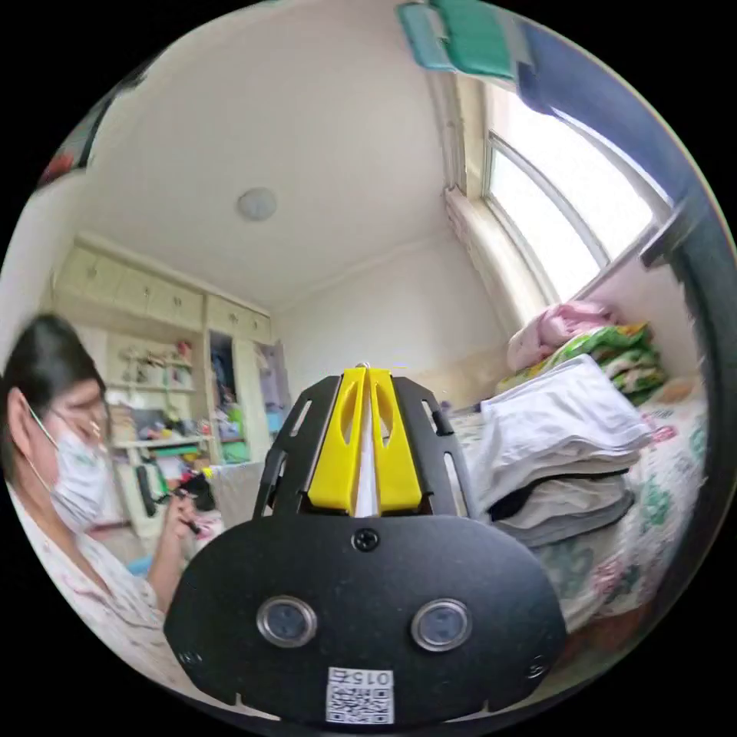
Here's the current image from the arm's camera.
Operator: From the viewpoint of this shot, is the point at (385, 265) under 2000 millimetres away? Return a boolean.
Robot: False
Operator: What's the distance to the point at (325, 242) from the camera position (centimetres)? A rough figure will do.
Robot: ~313 centimetres.
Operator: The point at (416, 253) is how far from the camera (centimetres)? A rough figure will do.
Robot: ~354 centimetres.
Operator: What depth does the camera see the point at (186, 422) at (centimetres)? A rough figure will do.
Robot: ~246 centimetres.
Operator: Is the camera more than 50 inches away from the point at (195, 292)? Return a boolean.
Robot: True
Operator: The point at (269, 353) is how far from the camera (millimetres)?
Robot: ~4105 millimetres.
